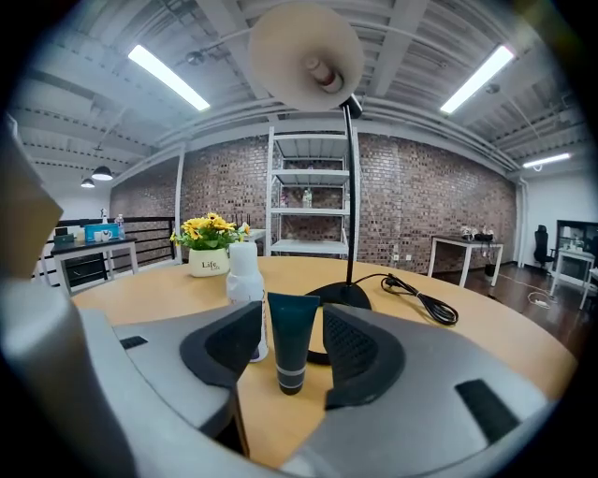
**Question:** whats closer to the camera point [173, 157] or the dark teal tube seen at [292, 341]
**Answer:** The dark teal tube seen at [292, 341].

**Question:** Tell me how far into the scene point [419, 287] sits, measured from the camera.
**Answer:** 0.309 meters.

**Question:** What's the distance to point [230, 186] from the camera position?
**Answer:** 2.259 meters.

**Question:** Determine whether point [265, 289] is positioned at a distance of less than 0.2 meters from the camera.
**Answer:** No.

**Question:** What is the distance between the camera and point [232, 203]?
**Answer:** 2.293 meters.

